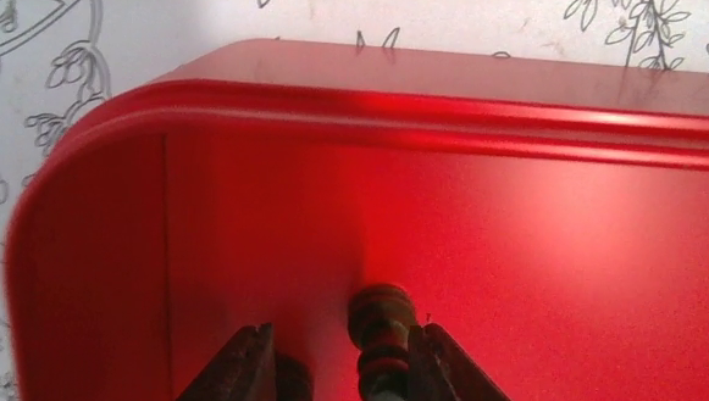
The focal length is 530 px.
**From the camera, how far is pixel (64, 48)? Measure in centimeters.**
Roughly 10.2 cm.

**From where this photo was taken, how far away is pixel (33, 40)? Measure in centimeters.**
Roughly 10.2 cm.

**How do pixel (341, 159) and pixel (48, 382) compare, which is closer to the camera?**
Should be pixel (48, 382).

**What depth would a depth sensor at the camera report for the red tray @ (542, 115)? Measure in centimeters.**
5.3 cm.

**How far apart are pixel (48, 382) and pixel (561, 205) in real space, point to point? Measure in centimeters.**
Close to 9.7 cm.

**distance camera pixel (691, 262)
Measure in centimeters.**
About 11.8 cm from the camera.

